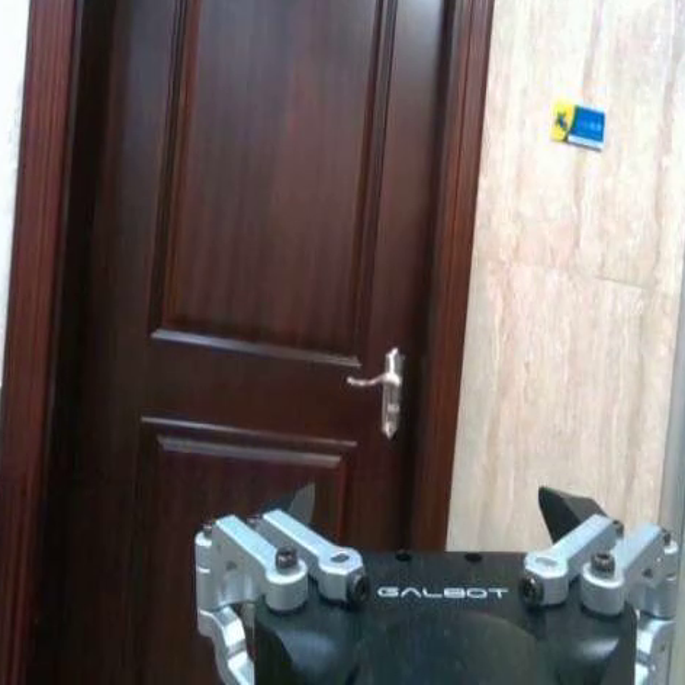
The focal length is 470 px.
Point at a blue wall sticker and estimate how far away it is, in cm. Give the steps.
Pixel: (579, 124)
Edge pixels: (551, 119), (604, 131)
Size in the image = √((604 − 551)² + (131 − 119)²) = 54 px
Actual size ≈ 12.2 cm
Depth = focal length × actual size / size in the image = 470 × 12.2 / 54 = 106.2 cm
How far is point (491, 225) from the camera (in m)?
0.972
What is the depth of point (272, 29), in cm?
97.9
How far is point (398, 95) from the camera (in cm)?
102.9
